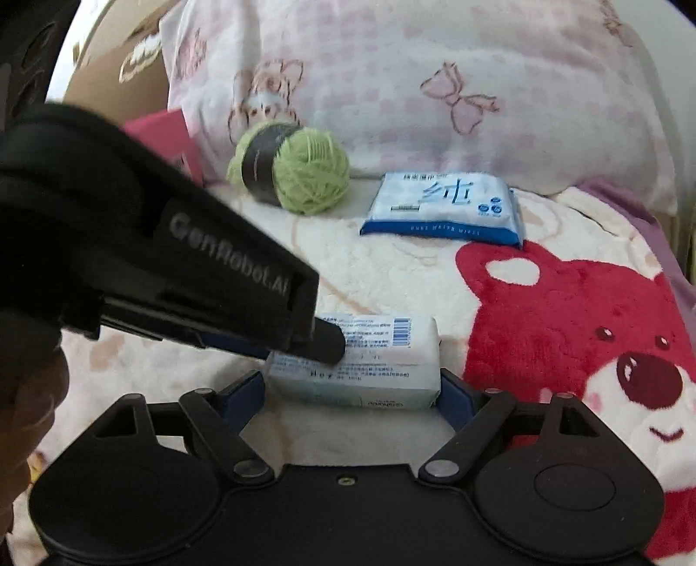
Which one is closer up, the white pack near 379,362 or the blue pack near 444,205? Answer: the white pack
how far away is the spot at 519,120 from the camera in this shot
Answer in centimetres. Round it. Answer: approx. 23 centimetres
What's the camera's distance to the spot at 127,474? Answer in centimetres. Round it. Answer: approx. 5 centimetres
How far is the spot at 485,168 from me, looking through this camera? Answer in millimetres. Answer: approx. 267 millimetres
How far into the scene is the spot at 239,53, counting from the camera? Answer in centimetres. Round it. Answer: approx. 30 centimetres
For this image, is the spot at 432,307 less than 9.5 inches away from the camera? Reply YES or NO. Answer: YES
